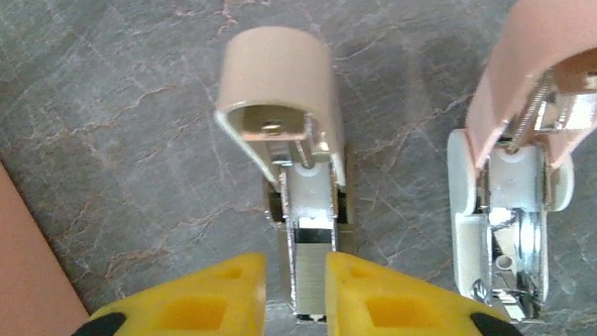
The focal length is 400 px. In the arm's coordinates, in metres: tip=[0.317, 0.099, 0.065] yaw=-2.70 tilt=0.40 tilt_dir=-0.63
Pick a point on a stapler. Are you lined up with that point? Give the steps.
Stapler: pixel (518, 187)
Spot straight below the gripper: (316, 225)
Gap right in the image ≈ 0.058 m
Gap up in the image ≈ 0.015 m
Image right, in the arm's axes = (cos(yaw), sin(yaw)) = (cos(-2.70), sin(-2.70)) = (-0.904, -0.427)
Image up, in the arm's axes = (-sin(yaw), cos(yaw)) = (0.427, -0.904)
Move = gap right × image right + gap up × image up = 0.058 × (-0.904, -0.427) + 0.015 × (0.427, -0.904) = (-0.046, -0.038) m
Goal = tip + move = (0.317, 0.099) + (-0.046, -0.038) = (0.271, 0.061) m
Length of the move = √((-0.046)² + (-0.038)²) = 0.060 m
Lined up (within 0.02 m)? 0.060 ≥ 0.02, so no
